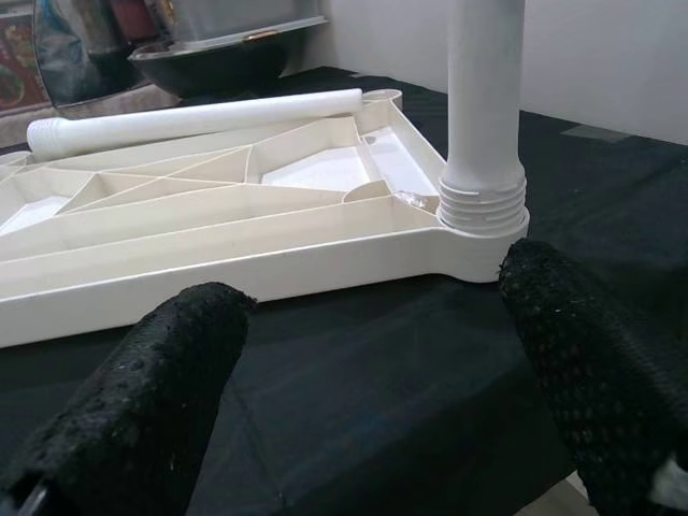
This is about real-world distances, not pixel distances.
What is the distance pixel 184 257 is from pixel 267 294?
6.4cm

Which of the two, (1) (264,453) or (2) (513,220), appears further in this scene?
(2) (513,220)

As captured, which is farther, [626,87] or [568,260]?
[626,87]

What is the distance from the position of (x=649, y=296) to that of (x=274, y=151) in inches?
13.04

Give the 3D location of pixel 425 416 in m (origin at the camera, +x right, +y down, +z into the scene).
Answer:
(0.032, 0.066, 0.183)

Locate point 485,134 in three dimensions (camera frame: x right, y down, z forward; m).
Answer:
(0.067, -0.061, 0.213)

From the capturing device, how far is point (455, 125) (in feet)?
0.721

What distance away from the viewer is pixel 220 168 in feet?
1.292

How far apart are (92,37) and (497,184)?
89.5cm

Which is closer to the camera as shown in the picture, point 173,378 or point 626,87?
point 173,378

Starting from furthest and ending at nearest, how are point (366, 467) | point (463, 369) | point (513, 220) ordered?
1. point (513, 220)
2. point (463, 369)
3. point (366, 467)

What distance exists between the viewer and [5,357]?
23.9cm

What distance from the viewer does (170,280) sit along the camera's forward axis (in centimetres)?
23.8

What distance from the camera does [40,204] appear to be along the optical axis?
419mm

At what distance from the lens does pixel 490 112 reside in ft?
0.681

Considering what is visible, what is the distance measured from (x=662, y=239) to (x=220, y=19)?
69.7 centimetres

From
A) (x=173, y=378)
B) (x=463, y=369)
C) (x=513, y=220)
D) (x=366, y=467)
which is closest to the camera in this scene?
(x=173, y=378)

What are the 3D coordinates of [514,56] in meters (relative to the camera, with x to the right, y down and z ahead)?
(0.074, -0.091, 0.195)

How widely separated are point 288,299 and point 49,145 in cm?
35.6

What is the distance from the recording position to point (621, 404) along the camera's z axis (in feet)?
0.203

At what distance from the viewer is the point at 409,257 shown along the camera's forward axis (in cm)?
25.0

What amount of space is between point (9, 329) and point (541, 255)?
275 mm

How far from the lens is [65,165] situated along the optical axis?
1.442 ft
